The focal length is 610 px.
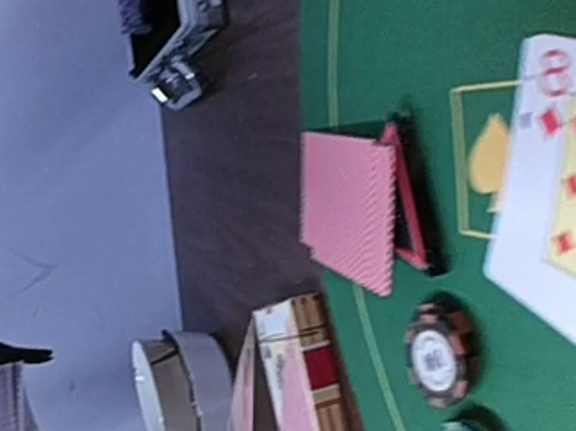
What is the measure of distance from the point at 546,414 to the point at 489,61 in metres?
0.125

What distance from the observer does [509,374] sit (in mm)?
212

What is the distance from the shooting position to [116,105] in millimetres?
687

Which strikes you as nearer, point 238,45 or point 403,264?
point 403,264

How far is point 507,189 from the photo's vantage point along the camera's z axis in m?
0.203

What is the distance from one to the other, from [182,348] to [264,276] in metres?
0.148

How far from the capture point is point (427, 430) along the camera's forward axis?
265mm

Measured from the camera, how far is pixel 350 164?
0.922 ft

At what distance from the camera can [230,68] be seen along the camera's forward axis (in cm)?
43.7

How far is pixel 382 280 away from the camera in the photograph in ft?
0.838

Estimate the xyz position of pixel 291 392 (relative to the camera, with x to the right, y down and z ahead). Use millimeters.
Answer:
(3, 110, 366)

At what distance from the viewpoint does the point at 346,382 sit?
340 millimetres

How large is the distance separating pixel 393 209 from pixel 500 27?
0.290 feet

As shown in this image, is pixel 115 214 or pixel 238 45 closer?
pixel 238 45

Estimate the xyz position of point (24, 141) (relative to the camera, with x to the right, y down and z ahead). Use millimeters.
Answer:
(-303, -88, 651)

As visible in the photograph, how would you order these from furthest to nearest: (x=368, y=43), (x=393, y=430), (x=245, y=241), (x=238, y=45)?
(x=245, y=241)
(x=238, y=45)
(x=393, y=430)
(x=368, y=43)

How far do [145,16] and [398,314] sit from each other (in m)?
0.413

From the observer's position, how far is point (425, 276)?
0.839ft

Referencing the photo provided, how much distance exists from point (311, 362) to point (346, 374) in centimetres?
2.3

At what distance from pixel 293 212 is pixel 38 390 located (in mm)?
508

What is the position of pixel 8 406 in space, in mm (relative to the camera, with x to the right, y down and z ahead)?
(-141, 97, 273)

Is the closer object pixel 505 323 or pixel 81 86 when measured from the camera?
pixel 505 323

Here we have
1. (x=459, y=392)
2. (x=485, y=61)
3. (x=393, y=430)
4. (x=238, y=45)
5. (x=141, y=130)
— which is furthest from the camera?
(x=141, y=130)
